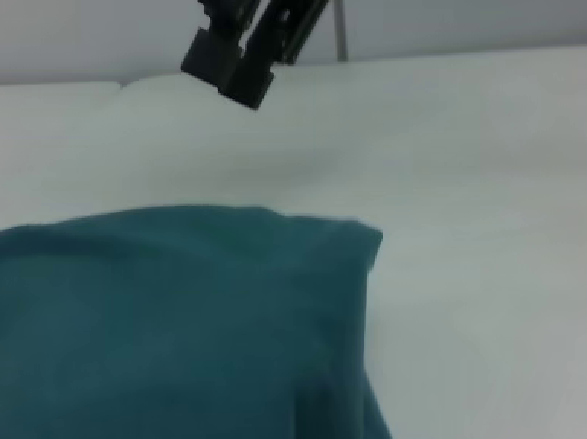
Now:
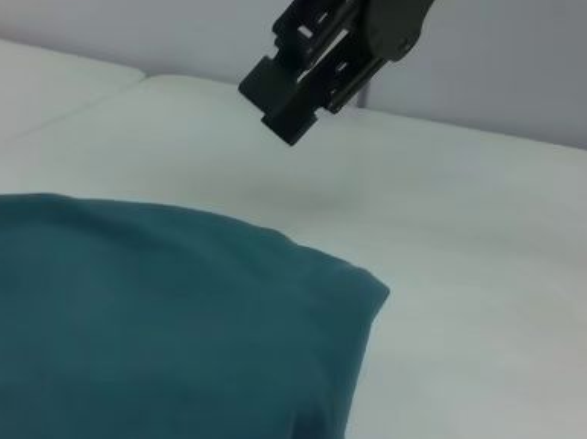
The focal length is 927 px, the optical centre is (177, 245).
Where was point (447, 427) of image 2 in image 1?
[471, 365]
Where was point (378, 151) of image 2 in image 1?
[362, 101]
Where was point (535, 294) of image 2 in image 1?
[545, 206]
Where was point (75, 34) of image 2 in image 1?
[41, 62]
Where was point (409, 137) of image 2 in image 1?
[392, 79]
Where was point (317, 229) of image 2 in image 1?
[310, 194]
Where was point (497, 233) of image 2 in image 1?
[497, 153]
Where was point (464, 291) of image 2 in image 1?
[470, 221]
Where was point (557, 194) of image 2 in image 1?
[553, 98]
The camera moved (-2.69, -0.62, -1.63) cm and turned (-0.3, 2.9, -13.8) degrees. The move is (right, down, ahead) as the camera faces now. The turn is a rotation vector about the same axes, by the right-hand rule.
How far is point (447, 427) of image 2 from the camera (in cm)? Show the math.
In image 1: (471, 365)
Lens distortion: small
With the camera's turn undone = (471, 365) rotated by (0.3, -2.9, 13.8) degrees = (385, 419)
Shift in x = 385 - 447 = -62 px
Pixels from centre = 385 - 177 = 208 px
Depth = (focal length * move right - pixels from centre * move ahead) / shift = (927 * (-2.69) - 208 * (-1.63)) / (-62) = (-2493.63 - (-339.04)) / (-62) = -2154.59 / (-62) = 34.8 cm
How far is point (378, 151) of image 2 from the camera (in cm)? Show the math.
In image 1: (362, 101)
Lens distortion: small
With the camera's turn undone = (362, 101) rotated by (0.3, -2.9, 13.8) degrees = (343, 140)
Shift in x = 343 - 378 = -35 px
Pixels from centre = 343 - 177 = 166 px
Depth = (focal length * move right - pixels from centre * move ahead) / shift = (927 * (-2.69) - 166 * (-1.63)) / (-35) = (-2493.63 - (-270.58)) / (-35) = -2223.05 / (-35) = 63.5 cm
